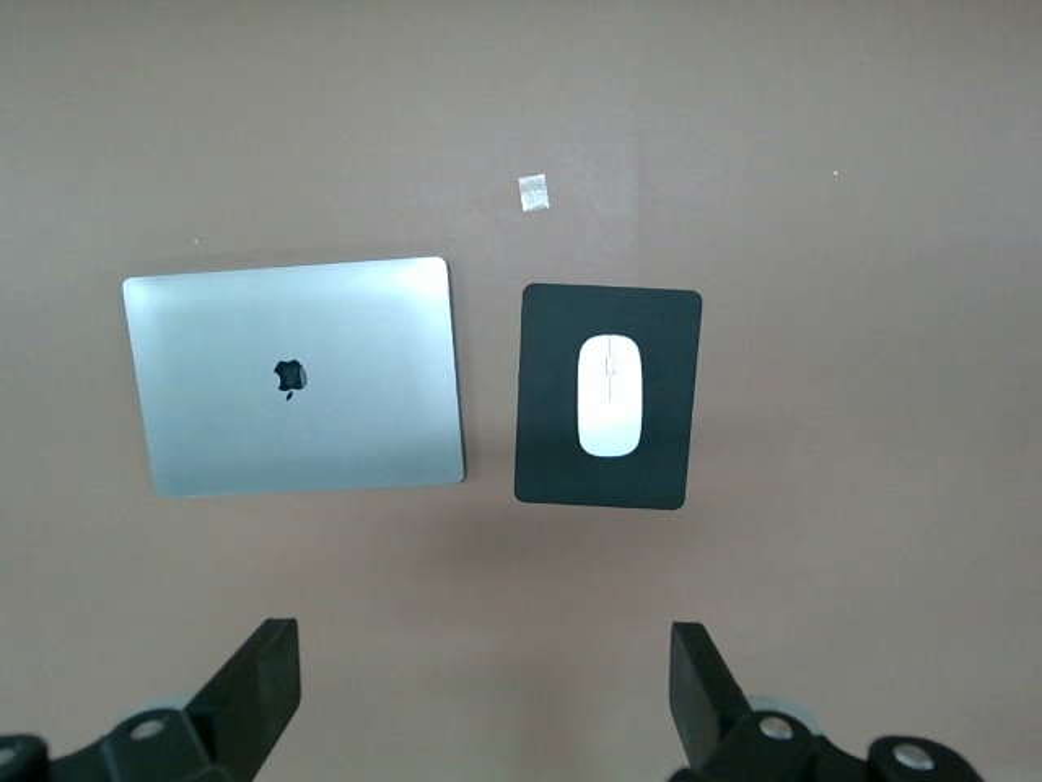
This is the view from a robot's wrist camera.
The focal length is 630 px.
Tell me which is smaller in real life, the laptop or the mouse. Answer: the mouse
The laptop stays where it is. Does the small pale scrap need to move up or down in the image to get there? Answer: down
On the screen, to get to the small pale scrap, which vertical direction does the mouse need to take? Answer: up
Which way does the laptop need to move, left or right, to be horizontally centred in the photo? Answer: right
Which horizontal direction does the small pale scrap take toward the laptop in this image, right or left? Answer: left
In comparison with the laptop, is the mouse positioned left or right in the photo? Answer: right
